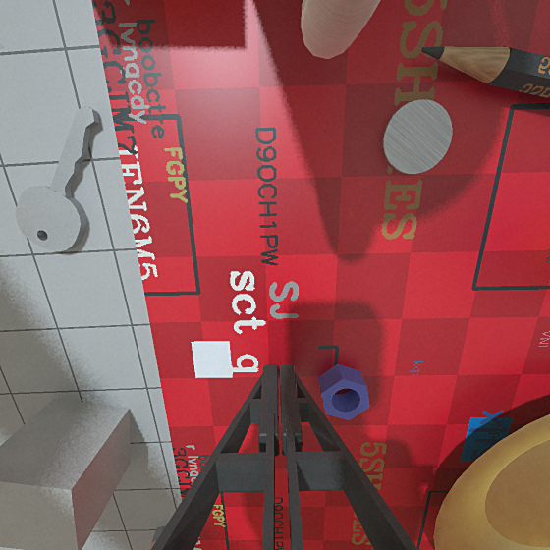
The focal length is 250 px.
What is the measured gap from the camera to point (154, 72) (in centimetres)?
8.4

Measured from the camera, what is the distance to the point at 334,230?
0.098 metres

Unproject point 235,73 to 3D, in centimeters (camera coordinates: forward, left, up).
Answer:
(8.3, 1.3, 6.7)

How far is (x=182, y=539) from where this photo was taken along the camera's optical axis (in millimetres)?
58

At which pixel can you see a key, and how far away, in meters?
[56, 198], 0.093 meters

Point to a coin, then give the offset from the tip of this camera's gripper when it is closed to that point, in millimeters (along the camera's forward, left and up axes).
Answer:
(416,137), offset (-29, -47, 92)

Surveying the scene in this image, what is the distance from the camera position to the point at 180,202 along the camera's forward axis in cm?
9.5

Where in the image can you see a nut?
(347, 400)

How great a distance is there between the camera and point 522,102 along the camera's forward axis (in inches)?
3.34

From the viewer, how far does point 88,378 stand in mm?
120

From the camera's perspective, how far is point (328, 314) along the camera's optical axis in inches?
4.25

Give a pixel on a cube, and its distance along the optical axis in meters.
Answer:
(61, 474), 0.093 meters

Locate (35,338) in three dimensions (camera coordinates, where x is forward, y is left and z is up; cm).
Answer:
(11.4, 10.8, -2.9)

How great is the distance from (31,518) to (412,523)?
7.23 inches

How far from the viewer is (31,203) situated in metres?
0.093
